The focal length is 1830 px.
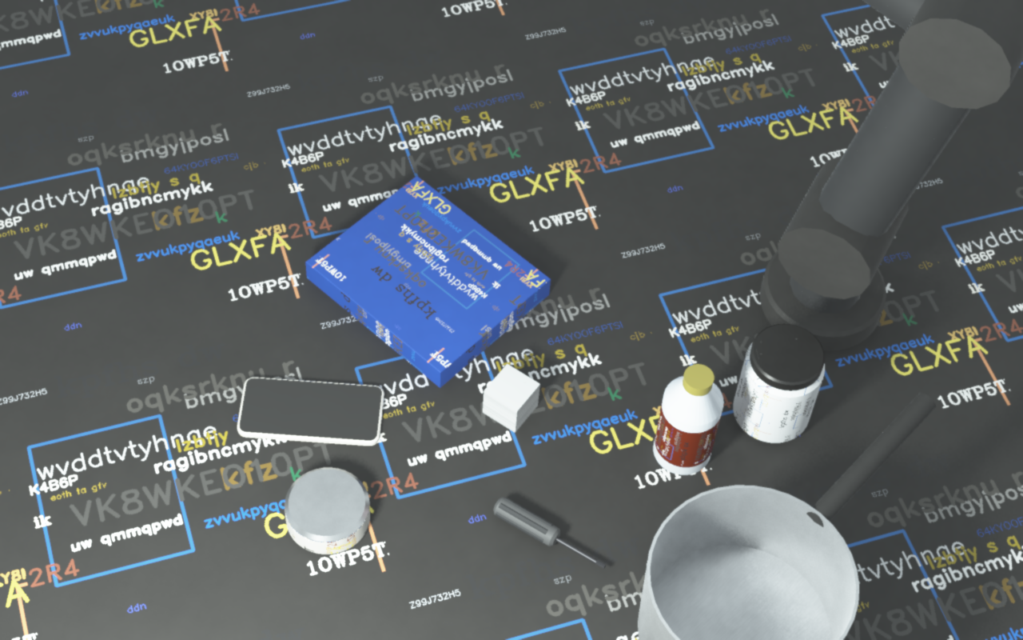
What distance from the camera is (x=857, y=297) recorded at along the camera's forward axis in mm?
2004

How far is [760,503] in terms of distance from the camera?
1.797m

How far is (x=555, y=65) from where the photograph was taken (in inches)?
88.21

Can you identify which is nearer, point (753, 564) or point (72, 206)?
point (753, 564)

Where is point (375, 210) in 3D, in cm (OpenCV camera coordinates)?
(-15.3, -12.2, 205.9)

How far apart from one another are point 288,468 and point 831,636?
0.576 metres

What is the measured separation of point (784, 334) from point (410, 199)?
1.514ft

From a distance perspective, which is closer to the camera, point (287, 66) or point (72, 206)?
point (72, 206)

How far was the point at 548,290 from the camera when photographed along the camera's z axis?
2.031m

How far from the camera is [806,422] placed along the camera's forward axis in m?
1.937

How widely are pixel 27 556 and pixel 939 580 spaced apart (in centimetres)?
91.7

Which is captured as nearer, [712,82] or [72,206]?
[72,206]

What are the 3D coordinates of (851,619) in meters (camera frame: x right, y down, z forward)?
(0.315, 0.278, 1.701)

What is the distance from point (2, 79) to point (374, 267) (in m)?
0.539

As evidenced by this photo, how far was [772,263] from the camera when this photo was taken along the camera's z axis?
6.680 feet

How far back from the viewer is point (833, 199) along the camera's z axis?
6.130 ft

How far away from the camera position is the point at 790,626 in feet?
5.960
